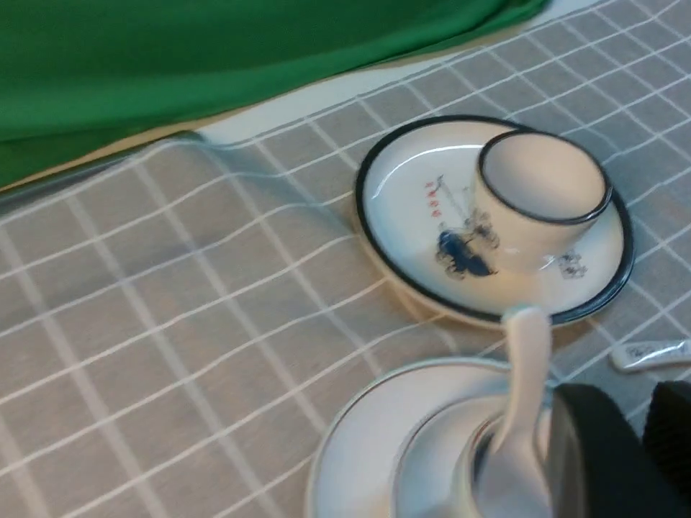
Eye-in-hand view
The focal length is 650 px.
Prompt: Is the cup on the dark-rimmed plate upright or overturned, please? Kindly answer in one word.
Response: Upright

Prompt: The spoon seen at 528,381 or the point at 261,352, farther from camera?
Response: the point at 261,352

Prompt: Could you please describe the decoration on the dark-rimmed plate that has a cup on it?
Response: It has a small painted design in blue and black, with some red markings beside it.

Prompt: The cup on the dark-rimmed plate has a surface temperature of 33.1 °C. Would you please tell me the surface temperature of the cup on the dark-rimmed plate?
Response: The surface temperature of that cup is 33.1 °C.

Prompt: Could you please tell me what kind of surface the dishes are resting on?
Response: The dishes are resting on a greyish cloth-like covering with a grid of white lines.

